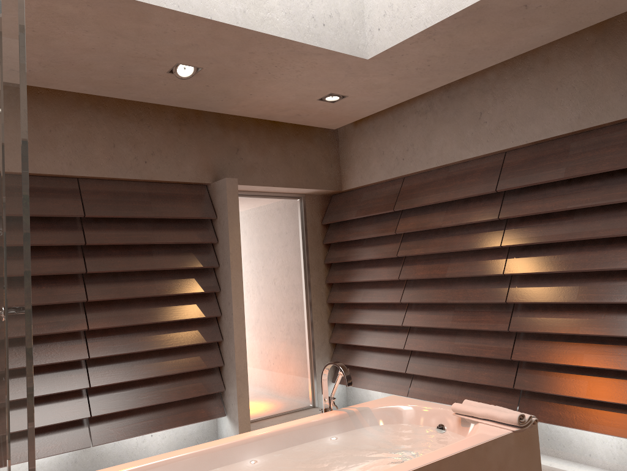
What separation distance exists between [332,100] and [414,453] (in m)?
2.58

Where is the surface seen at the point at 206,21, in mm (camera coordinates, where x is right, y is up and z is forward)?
(-531, 1060, 2696)

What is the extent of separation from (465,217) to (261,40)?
1.95 m

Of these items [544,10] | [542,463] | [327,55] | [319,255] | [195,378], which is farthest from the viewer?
[319,255]

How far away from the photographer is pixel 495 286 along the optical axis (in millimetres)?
3794

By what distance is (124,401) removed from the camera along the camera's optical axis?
3723mm

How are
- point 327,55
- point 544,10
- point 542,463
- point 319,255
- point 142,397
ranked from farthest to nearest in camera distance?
point 319,255 > point 142,397 > point 542,463 > point 327,55 > point 544,10

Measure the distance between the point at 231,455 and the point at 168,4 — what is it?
2.08 meters

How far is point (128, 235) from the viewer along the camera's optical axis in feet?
12.6

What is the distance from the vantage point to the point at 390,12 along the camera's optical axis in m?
3.15

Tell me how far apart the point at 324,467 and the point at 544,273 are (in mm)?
1988

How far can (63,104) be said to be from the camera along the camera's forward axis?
12.2ft

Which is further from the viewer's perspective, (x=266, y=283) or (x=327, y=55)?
(x=266, y=283)

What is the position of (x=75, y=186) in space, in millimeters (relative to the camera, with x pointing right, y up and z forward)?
(-1652, 341, 3760)

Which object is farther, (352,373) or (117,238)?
(352,373)

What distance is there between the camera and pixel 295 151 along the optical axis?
16.0 feet

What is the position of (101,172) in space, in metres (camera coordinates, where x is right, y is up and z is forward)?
(-1.49, 0.44, 3.83)

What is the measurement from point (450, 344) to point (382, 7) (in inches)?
95.0

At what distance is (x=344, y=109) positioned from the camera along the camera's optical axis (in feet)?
14.0

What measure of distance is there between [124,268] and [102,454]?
129 centimetres

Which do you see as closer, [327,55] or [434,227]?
[327,55]

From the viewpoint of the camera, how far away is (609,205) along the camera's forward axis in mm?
3215

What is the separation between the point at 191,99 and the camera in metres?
3.82
